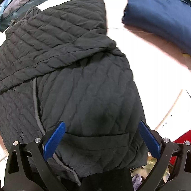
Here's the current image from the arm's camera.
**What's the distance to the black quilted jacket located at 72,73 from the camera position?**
The depth is 0.166m.

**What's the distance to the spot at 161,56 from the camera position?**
The depth is 0.154m.

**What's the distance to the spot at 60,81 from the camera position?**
The depth is 0.163m.

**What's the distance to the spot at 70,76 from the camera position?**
The depth is 0.165m.

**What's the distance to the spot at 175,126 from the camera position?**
The depth is 0.150m.

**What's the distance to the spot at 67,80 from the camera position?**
The depth is 0.163m.

